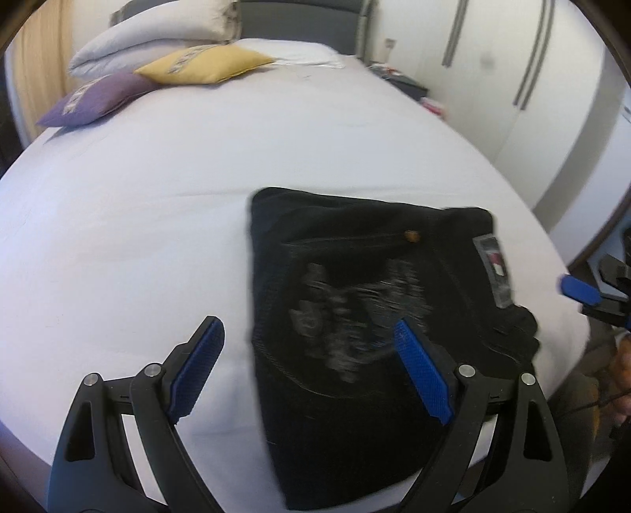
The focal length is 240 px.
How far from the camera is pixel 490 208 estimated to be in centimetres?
40.1

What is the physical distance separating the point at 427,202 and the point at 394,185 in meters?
0.06

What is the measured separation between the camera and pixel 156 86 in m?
0.64

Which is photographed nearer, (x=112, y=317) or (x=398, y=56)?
(x=112, y=317)

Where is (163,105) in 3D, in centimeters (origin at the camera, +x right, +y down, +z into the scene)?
(-46.4, -48.4, 56.4)

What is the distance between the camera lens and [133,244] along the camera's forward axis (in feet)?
0.82

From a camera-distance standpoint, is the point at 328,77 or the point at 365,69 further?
the point at 365,69

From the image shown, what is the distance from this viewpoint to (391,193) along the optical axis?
1.201ft

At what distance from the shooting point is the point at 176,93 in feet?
2.12

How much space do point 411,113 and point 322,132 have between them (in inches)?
18.99

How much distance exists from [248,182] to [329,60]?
1494 mm

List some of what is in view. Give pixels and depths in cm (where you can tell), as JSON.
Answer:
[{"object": "black pants", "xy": [355, 315]}, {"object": "yellow cushion", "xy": [204, 65], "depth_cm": 62.3}, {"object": "purple cushion", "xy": [94, 98]}, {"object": "white bed", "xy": [157, 197], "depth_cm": 30.6}, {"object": "white wardrobe", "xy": [513, 79]}]

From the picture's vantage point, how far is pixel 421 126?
2.099ft

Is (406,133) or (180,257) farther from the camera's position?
(406,133)

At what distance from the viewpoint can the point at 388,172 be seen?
41.2 centimetres

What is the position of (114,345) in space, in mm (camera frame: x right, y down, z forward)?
(-196, 88, 177)

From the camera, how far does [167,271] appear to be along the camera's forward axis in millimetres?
236

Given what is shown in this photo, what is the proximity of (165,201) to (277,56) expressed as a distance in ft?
4.77
